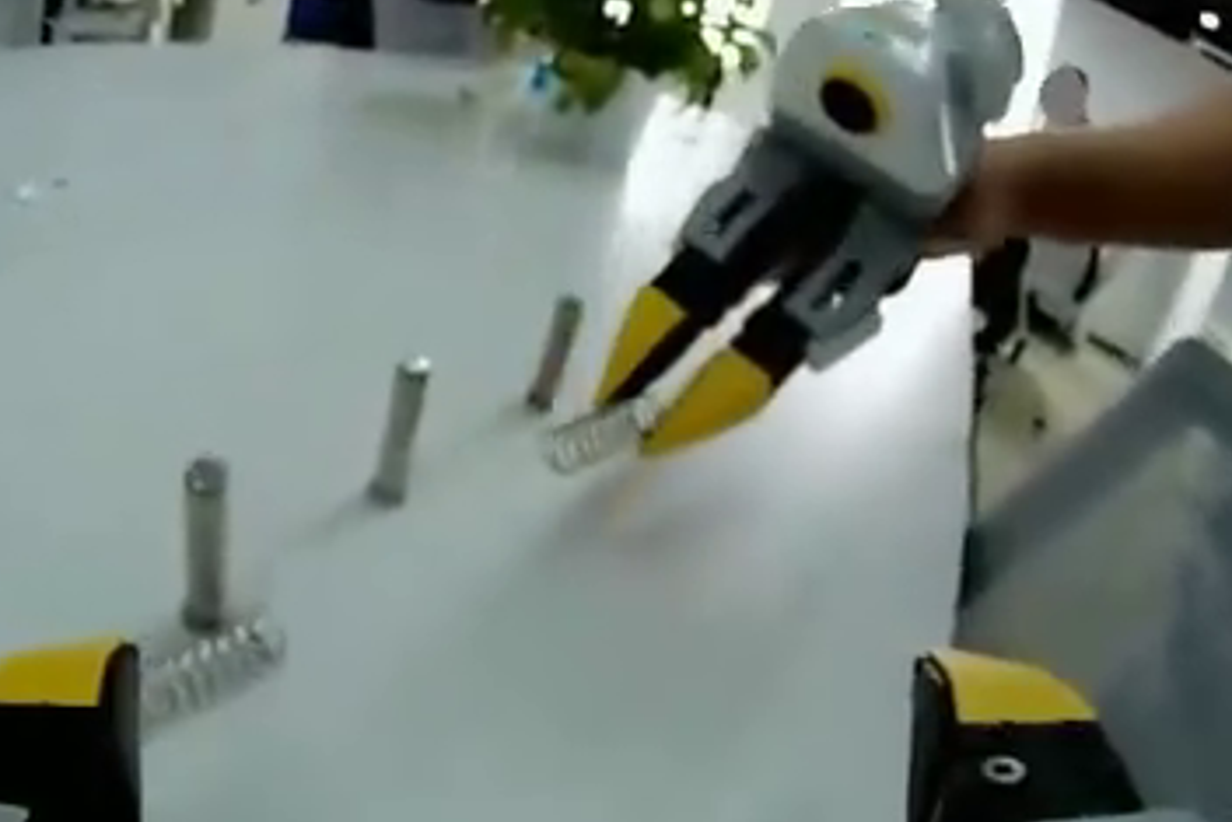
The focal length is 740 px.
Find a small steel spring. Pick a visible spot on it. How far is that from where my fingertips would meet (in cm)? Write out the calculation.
Where the fingertips would meet: at (564, 663), depth: about 11.6 cm
Small steel spring: at (603, 435), depth: about 25.1 cm
Forward = object depth - fingertip depth = 25.1 - 11.6 = 13.5 cm
Right of the fingertips: about 1.7 cm
Down from the fingertips: about -1.8 cm
Total distance = sqrt(forward^2 + right^2 + down^2) = sqrt(13.5^2 + 1.7^2 + (-1.8)^2) = 13.7 cm
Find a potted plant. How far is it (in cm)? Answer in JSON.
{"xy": [617, 22], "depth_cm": 85.8}
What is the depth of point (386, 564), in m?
0.237
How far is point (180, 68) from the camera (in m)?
0.904
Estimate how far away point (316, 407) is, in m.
0.309
